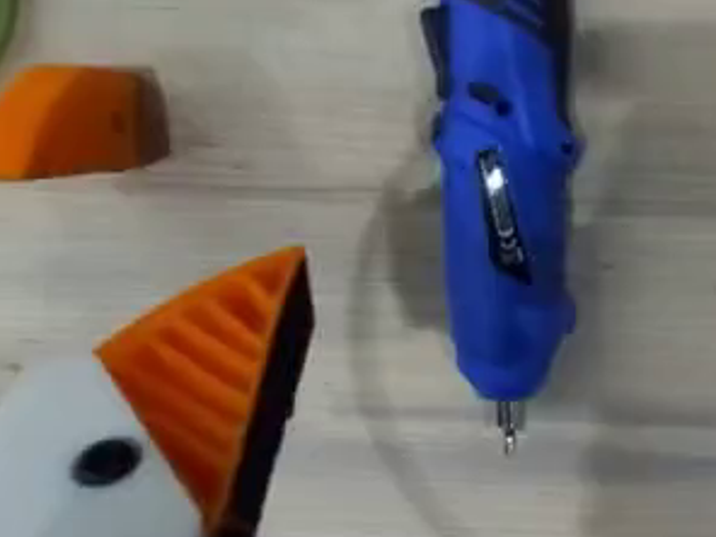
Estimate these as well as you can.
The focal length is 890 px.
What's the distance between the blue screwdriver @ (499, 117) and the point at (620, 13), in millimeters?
75

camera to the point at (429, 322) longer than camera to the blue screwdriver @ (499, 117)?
Yes

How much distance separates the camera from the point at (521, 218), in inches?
12.3

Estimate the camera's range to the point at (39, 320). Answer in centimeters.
39.8

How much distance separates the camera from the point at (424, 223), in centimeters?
36.3

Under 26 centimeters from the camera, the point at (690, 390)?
No

